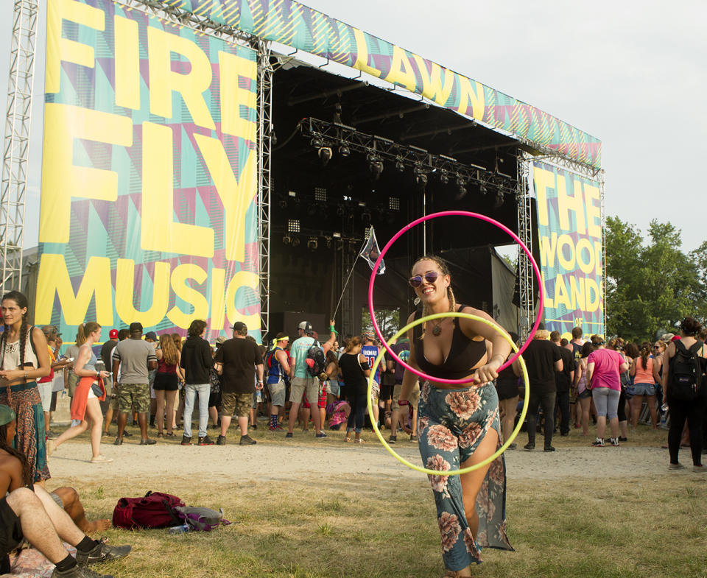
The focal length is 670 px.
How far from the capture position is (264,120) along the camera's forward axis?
51.4 feet

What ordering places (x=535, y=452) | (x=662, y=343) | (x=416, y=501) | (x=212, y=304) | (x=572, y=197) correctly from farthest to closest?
(x=572, y=197), (x=212, y=304), (x=662, y=343), (x=535, y=452), (x=416, y=501)

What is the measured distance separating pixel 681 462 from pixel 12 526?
8336 mm

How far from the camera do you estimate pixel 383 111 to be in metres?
19.7

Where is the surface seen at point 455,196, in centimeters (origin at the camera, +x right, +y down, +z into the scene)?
(352, -318, 2311)

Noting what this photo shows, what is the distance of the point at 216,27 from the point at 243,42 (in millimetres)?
748

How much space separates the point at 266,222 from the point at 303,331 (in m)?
4.87

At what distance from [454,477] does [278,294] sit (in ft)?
73.6

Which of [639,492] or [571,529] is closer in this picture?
[571,529]

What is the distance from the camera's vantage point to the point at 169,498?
5258mm

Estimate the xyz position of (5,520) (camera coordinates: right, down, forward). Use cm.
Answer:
(-173, 115, 333)

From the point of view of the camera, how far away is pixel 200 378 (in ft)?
32.9

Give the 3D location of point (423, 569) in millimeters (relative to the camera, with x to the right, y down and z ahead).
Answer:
(438, 1746, 4164)

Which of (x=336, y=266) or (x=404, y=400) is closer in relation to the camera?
(x=404, y=400)

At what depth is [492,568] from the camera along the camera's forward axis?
4172 mm

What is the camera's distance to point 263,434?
11.8 meters

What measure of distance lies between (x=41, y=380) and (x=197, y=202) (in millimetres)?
5398

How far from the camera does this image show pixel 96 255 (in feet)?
40.6

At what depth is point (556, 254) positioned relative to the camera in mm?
23312

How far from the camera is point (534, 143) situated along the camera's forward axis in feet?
73.0

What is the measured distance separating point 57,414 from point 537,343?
354 inches

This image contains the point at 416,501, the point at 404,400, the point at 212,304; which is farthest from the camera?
the point at 212,304
